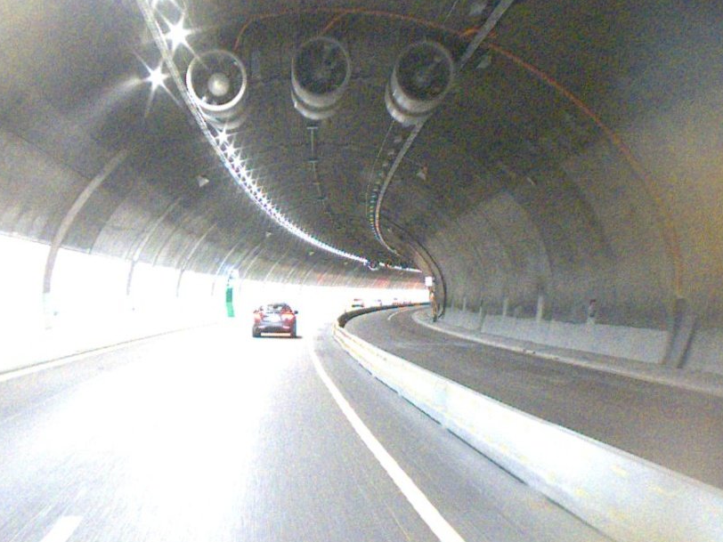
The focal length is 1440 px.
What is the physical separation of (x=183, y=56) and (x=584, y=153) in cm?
1091

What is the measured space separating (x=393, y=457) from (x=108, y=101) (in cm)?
2368

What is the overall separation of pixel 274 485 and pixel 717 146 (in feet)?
63.7

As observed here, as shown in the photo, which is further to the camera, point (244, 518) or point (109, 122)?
point (109, 122)

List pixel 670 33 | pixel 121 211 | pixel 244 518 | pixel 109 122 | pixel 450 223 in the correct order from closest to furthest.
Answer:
pixel 244 518 < pixel 670 33 < pixel 109 122 < pixel 121 211 < pixel 450 223

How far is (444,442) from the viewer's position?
1566 centimetres

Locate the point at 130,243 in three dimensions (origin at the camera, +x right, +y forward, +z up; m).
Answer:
(-9.77, 60.37, 1.13)

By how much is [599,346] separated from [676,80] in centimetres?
1521

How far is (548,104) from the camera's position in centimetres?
3726

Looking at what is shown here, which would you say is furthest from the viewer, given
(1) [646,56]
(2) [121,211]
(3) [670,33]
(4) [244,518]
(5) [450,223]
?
(5) [450,223]

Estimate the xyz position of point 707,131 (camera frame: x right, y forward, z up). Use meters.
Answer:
(6.87, 29.14, 2.65)

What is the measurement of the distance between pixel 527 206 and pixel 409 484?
40039mm

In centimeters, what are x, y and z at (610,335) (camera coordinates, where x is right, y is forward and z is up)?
(709, 4165, -178)

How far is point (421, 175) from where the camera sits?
6308 centimetres

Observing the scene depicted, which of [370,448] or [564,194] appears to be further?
[564,194]

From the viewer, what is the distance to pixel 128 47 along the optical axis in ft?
105

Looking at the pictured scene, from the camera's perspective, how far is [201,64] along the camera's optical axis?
3535cm

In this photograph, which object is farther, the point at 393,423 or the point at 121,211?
the point at 121,211

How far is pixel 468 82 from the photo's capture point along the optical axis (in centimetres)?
4029

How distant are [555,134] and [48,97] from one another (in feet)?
48.5

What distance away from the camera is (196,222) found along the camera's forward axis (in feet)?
249

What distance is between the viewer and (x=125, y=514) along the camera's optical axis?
1003cm

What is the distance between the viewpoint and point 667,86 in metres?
29.2
